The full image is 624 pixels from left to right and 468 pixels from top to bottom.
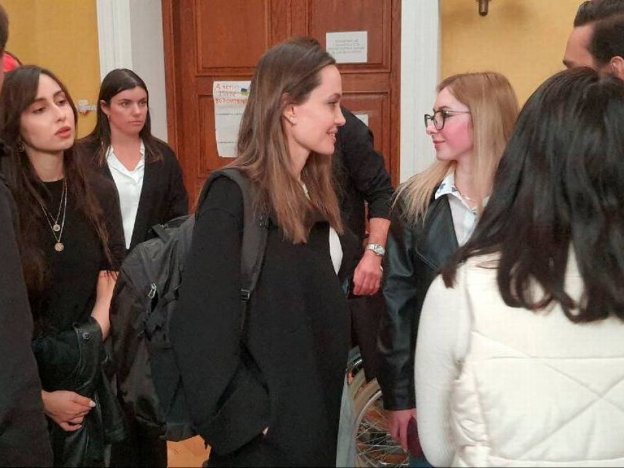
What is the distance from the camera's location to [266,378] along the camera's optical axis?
145cm

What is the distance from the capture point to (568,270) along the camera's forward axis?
40.2 inches

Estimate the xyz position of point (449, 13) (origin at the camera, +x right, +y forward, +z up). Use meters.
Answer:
(0.68, 3.46, 1.10)

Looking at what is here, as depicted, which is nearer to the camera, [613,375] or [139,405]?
[613,375]

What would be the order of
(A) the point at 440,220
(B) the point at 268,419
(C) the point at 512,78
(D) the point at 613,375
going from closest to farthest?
(D) the point at 613,375, (B) the point at 268,419, (A) the point at 440,220, (C) the point at 512,78

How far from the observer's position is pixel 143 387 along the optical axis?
1635 mm

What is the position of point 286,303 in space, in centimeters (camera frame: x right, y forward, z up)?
(-5, 147, -15)

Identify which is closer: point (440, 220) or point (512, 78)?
point (440, 220)

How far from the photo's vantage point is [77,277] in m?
1.85

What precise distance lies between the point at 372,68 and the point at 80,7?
66.5 inches

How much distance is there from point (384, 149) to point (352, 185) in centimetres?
108

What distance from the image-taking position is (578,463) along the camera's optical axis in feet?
3.19

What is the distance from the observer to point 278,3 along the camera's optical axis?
3829 mm

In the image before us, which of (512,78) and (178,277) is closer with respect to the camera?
(178,277)

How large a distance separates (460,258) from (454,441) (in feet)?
0.96

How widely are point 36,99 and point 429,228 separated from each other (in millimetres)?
1136

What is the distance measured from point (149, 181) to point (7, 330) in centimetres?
159

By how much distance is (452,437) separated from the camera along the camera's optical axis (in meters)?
1.12

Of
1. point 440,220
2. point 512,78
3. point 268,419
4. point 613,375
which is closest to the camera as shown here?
point 613,375

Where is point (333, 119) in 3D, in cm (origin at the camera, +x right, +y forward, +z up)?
(5, 166, 27)

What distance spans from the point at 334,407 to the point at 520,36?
8.16 feet

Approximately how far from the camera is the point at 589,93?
3.49 ft

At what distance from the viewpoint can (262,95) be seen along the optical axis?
1605 mm
